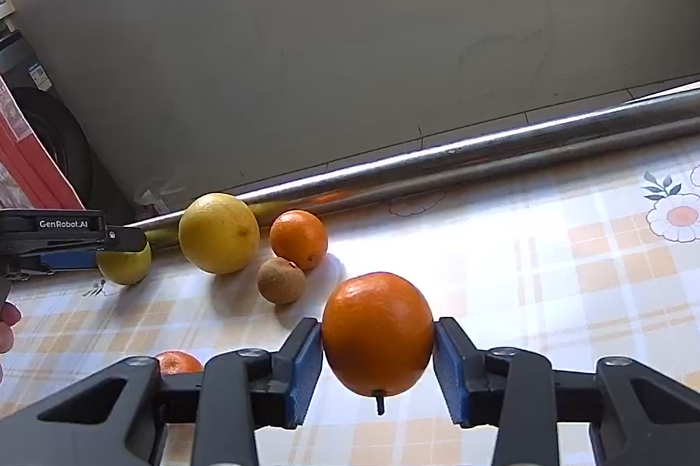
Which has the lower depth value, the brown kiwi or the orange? the orange
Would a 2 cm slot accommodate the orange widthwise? no
